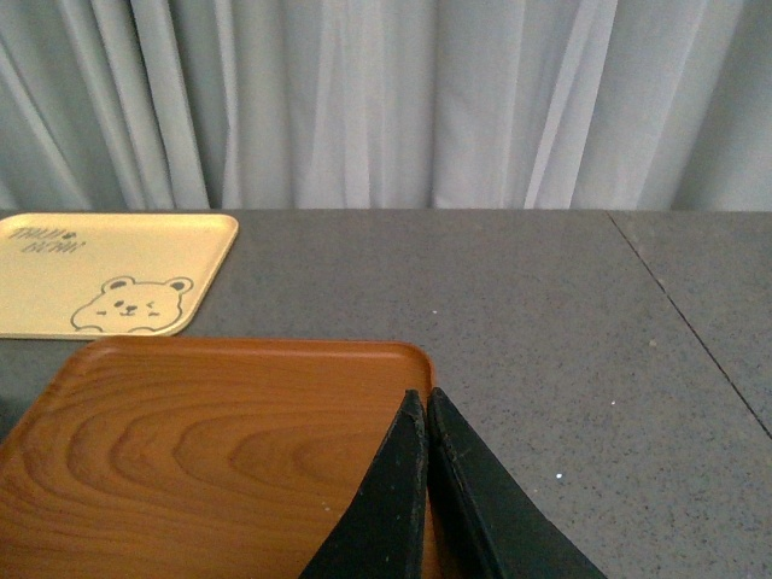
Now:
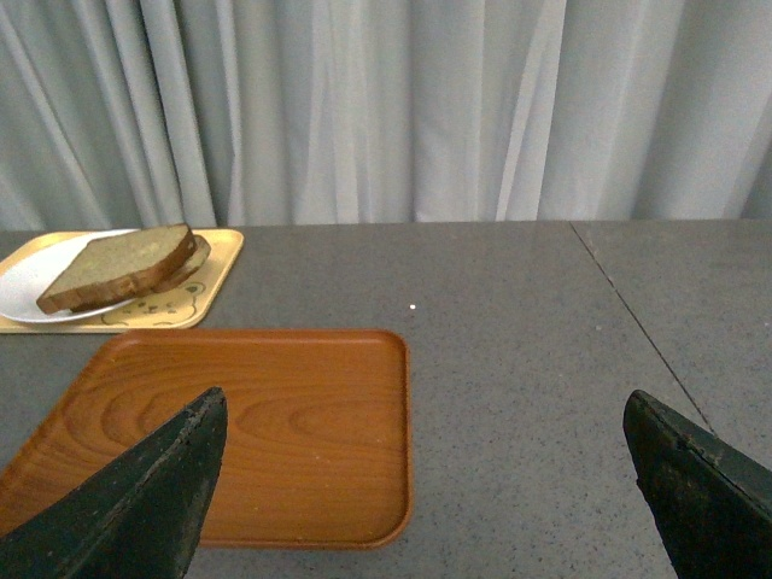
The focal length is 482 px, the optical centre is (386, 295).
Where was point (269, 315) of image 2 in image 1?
[269, 319]
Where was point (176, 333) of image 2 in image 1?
[159, 341]
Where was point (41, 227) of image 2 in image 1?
[13, 206]
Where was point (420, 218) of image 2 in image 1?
[439, 204]
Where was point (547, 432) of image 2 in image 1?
[603, 479]
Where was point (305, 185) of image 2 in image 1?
[311, 164]
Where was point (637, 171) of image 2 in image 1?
[686, 156]
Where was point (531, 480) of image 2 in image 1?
[589, 545]
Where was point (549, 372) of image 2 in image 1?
[599, 398]
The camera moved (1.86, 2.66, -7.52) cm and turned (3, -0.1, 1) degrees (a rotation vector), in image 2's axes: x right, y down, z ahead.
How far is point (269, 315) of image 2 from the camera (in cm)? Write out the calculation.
Same point in image 1: (269, 319)
Lens distortion: small
Corrected for the turn = (269, 319) rotated by (-3, 0.1, -1) degrees = (270, 346)
Disparity in y = 346 − 315 = 31 px
Pixels from centre = 346 − 295 = 51 px
Depth = (focal length × move down − pixels from centre × move ahead) ÷ disparity = (482 × 2.66 − 51 × (-7.52)) ÷ 31 = (1282.12 − (-383.52)) ÷ 31 = 1665.64 ÷ 31 = 53.7 cm
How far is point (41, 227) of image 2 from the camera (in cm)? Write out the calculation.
Same point in image 1: (13, 206)
Lens distortion: small
Corrected for the turn = (13, 206) rotated by (-3, 0.1, -1) degrees = (16, 238)
Disparity in x = 16 − 41 = -25 px
Pixels from centre = 16 − 386 = -370 px
Depth = (focal length × move right − pixels from centre × move ahead) ÷ disparity = (482 × 1.86 − (-370) × (-7.52)) ÷ (-25) = (896.52 − 2782.4) ÷ (-25) = -1885.88 ÷ (-25) = 75.4 cm
